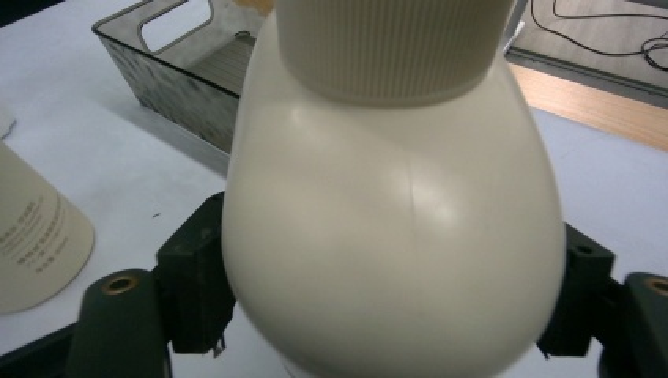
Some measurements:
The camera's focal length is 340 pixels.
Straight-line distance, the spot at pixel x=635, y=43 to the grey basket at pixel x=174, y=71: 198.1 cm.
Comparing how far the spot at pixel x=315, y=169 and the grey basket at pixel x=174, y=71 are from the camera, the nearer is the spot at pixel x=315, y=169.
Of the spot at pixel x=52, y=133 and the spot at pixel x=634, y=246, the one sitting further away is the spot at pixel x=52, y=133.
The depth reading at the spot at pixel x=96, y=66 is 37.0 cm.
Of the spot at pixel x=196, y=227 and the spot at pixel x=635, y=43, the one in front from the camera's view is the spot at pixel x=196, y=227.
